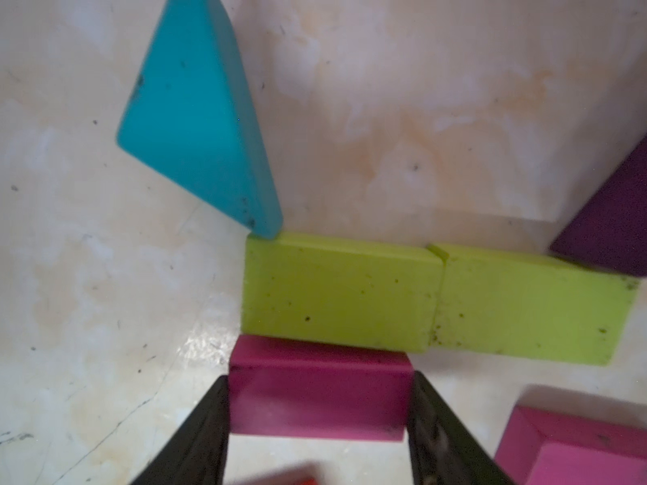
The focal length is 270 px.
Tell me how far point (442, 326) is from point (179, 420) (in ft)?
0.351

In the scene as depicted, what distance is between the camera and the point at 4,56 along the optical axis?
79 millimetres

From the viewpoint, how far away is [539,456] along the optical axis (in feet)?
0.328

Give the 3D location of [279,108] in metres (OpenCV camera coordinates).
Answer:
(-0.014, -0.040, 0.086)

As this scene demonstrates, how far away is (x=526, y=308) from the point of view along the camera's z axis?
0.088 metres

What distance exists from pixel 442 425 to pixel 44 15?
0.160m

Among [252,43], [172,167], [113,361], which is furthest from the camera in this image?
[113,361]

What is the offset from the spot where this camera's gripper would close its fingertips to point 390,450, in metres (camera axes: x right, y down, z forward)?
(0.032, 0.031, 0.019)

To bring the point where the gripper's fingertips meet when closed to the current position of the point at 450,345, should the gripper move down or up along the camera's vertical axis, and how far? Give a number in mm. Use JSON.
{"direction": "up", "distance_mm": 19}

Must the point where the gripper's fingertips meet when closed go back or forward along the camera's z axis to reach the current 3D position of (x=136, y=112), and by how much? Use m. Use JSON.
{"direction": "back", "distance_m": 0.038}

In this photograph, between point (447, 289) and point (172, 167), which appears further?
point (447, 289)

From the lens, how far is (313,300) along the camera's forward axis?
0.084 metres

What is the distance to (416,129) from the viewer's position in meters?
0.089

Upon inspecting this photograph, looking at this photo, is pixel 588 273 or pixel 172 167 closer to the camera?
pixel 172 167

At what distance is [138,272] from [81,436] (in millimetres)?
74

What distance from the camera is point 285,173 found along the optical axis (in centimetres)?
9.0

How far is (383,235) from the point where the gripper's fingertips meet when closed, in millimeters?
58

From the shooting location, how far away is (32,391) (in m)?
0.103

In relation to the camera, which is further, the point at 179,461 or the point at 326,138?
the point at 326,138

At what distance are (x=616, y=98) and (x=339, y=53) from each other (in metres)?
0.089

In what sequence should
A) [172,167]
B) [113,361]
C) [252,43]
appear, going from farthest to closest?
[113,361], [252,43], [172,167]

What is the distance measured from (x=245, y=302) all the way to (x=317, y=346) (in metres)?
0.029

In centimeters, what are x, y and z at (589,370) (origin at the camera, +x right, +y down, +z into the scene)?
(10.1, 4.6, 11.1)

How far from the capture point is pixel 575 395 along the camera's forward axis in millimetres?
113

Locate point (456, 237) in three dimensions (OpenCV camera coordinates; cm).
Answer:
(4.6, -0.2, 9.7)

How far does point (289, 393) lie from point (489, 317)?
6.7cm

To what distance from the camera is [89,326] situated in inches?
3.87
